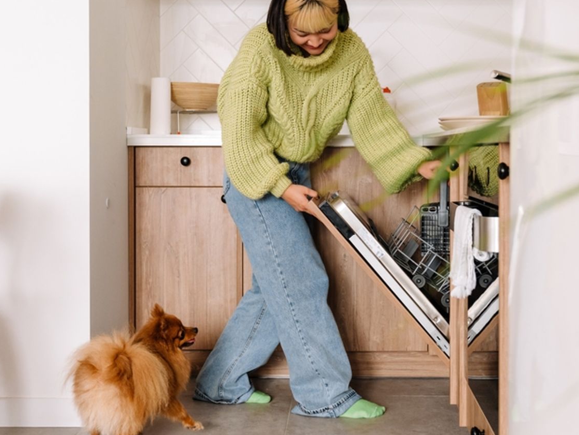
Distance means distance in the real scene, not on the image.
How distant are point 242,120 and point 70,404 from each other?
1.06 m

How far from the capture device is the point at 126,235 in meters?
2.90

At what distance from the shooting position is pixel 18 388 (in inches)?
97.2

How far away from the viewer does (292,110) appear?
246 centimetres

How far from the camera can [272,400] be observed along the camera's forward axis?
8.84ft

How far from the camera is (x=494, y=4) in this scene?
3.38 m

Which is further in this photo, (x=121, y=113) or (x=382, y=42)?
(x=382, y=42)

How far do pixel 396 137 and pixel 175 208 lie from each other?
918 mm

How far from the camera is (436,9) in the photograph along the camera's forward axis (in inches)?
133

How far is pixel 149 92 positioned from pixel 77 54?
3.02ft

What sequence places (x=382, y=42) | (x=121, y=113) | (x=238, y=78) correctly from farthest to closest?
(x=382, y=42) → (x=121, y=113) → (x=238, y=78)

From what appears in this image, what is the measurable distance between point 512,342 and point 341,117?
1.57 meters

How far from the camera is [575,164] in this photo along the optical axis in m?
0.78

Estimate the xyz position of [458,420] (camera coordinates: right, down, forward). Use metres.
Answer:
(0.49, 0.59, 2.20)

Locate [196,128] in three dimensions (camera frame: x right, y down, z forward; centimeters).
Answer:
(-42, -40, 348)

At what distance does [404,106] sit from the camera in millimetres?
3287

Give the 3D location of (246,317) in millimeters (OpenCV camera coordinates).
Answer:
(-149, 348, 2678)

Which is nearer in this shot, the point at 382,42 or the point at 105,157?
the point at 105,157

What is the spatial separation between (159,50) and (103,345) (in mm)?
1782

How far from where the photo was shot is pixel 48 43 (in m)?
2.41

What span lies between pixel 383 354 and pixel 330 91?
41.0 inches

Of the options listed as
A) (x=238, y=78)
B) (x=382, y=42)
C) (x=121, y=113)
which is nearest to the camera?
(x=238, y=78)
